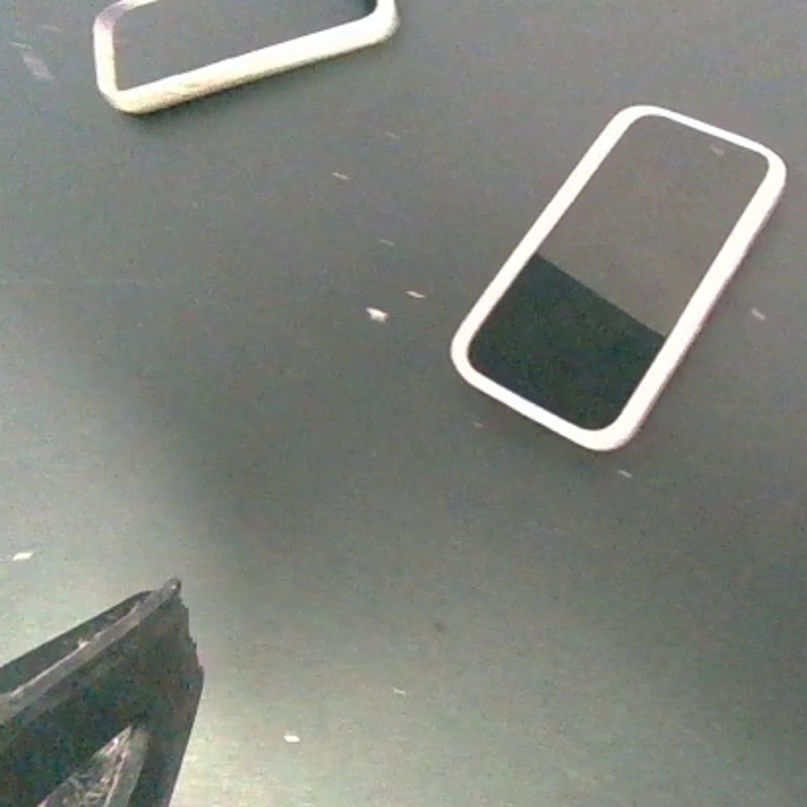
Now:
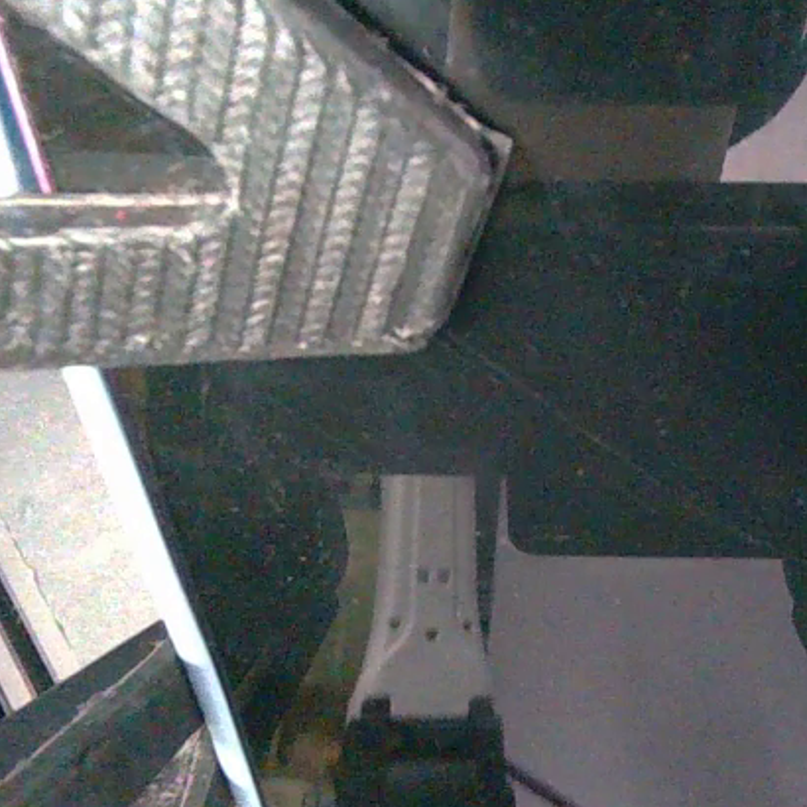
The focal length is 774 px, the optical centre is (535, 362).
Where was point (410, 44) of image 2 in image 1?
moved
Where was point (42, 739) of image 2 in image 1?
on the gripper
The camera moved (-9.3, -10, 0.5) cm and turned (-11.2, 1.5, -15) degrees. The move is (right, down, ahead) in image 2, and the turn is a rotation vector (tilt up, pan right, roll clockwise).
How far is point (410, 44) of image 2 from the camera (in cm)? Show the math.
Match in image 1: it moved, so can't triangulate
Depth ≈ 5.5 cm
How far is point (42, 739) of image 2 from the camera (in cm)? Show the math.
Match in image 1: it moves with the camera, so can't triangulate
Depth ≈ 6.1 cm
